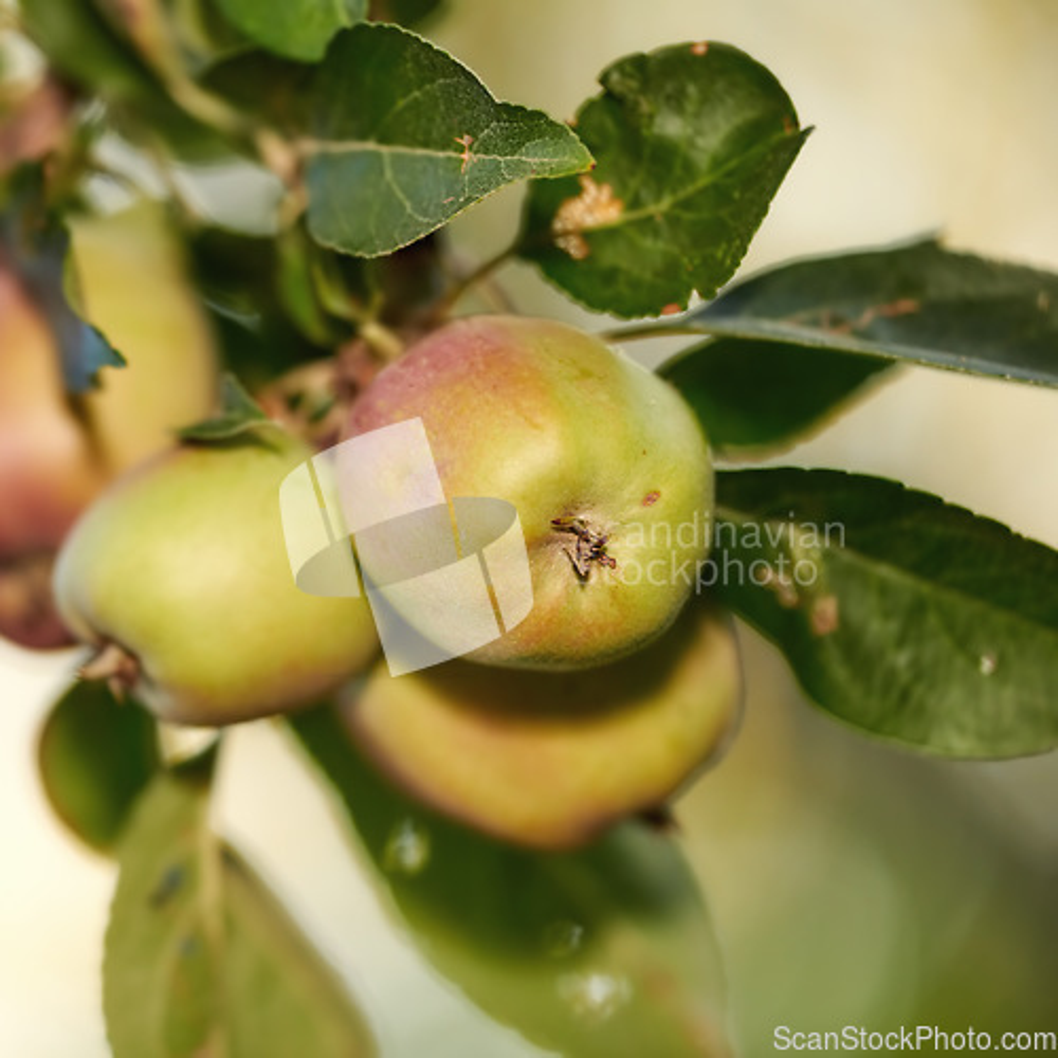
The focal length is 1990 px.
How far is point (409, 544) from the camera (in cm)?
29.4
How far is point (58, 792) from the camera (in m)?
0.410
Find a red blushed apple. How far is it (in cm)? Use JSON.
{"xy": [561, 477], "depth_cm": 28.7}
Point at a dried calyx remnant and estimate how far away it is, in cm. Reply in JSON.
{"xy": [585, 546], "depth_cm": 29.1}
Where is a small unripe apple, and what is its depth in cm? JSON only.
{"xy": [557, 733], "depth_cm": 34.0}
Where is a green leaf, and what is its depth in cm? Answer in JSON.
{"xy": [415, 142], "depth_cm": 30.5}
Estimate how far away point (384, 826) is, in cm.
39.7
